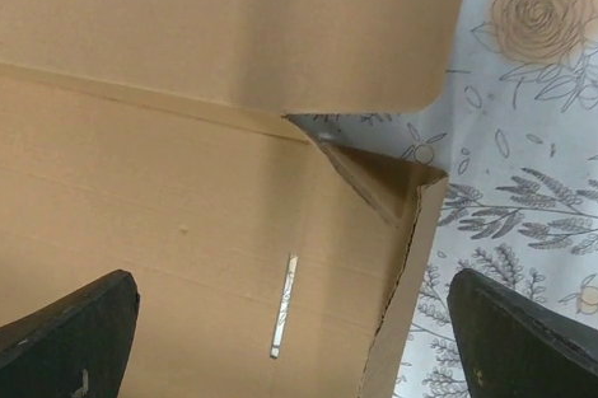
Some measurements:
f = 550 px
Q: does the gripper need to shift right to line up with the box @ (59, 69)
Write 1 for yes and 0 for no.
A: 0
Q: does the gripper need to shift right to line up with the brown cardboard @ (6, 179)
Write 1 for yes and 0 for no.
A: 0
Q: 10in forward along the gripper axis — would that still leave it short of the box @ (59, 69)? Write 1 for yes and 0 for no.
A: 0
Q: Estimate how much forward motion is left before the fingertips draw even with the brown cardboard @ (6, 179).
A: 14.5cm.
